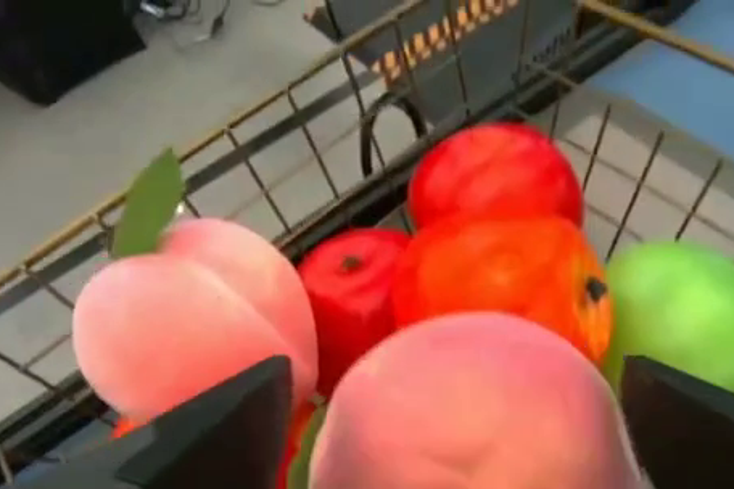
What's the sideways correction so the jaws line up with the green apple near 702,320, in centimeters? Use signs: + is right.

8.3

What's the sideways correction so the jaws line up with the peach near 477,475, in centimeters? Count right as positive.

0.2

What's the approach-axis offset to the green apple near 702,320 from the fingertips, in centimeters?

5.6

